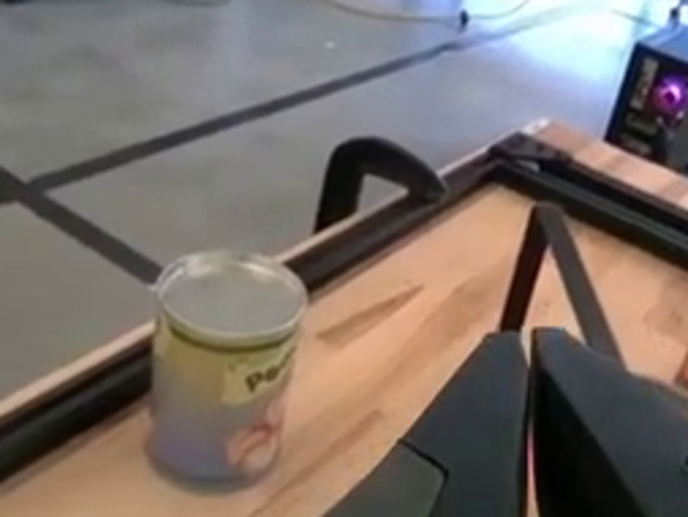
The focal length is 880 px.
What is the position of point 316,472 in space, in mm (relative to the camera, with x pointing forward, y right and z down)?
(466, -12, 110)

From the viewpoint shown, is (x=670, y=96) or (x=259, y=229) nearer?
(x=259, y=229)

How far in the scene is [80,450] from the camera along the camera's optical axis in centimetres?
45.7

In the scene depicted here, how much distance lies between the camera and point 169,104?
2.87 m

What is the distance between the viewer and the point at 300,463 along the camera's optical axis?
1.544 feet

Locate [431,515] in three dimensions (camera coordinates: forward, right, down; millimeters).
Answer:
(62, 6, 18)

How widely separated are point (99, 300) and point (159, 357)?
1602 millimetres

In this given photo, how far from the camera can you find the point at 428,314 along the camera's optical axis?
0.60 metres

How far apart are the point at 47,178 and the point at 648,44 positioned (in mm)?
1820

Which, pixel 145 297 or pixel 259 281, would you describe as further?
pixel 145 297

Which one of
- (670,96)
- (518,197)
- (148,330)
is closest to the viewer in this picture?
(148,330)

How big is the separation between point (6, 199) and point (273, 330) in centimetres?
200.9

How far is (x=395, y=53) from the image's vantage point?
3661 mm

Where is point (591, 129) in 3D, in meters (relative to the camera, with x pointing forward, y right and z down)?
(3.317, 0.963, -0.501)

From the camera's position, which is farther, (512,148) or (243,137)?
(243,137)

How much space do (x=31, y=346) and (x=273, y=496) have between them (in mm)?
1481

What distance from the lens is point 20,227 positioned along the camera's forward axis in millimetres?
2163

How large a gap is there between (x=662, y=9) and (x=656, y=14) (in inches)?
2.73

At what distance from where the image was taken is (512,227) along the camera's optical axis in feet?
2.38

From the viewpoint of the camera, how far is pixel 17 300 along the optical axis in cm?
192.4

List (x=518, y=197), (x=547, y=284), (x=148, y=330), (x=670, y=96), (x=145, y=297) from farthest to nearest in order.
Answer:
(x=670, y=96) > (x=145, y=297) > (x=518, y=197) > (x=547, y=284) > (x=148, y=330)

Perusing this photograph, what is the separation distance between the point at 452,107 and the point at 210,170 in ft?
3.56

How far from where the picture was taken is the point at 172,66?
3.16 metres
